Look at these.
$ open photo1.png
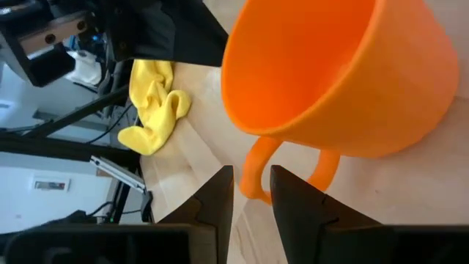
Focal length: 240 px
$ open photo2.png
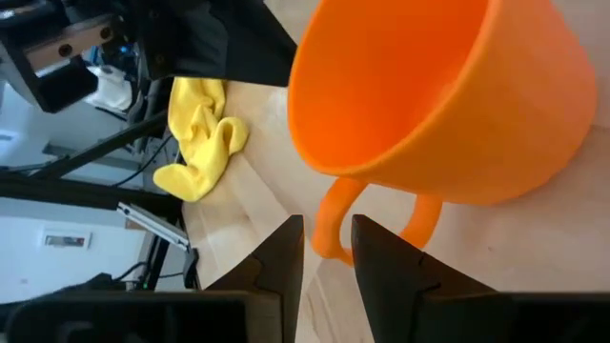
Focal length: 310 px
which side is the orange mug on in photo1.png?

right

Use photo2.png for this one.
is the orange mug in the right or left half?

right

